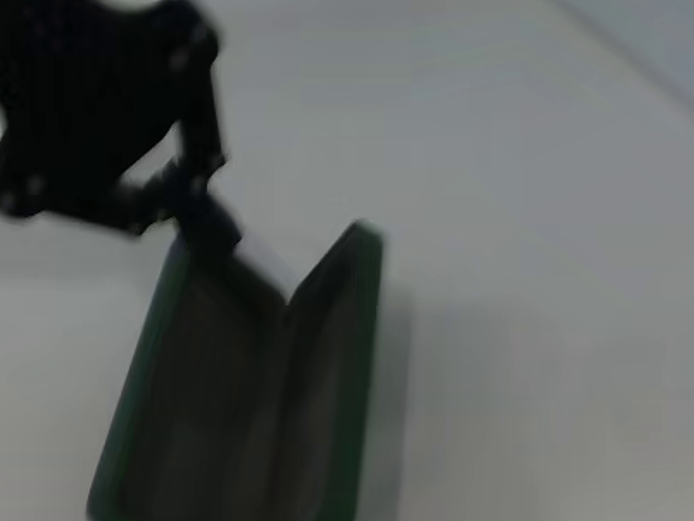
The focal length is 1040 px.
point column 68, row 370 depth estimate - 50 cm
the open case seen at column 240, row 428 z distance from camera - 46 cm
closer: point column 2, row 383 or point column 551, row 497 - Point column 551, row 497
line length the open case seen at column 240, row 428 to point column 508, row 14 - 40 cm
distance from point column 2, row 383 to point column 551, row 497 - 26 cm
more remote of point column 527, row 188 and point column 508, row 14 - Point column 508, row 14
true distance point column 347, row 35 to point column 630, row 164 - 23 cm
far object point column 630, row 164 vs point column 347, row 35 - Point column 347, row 35
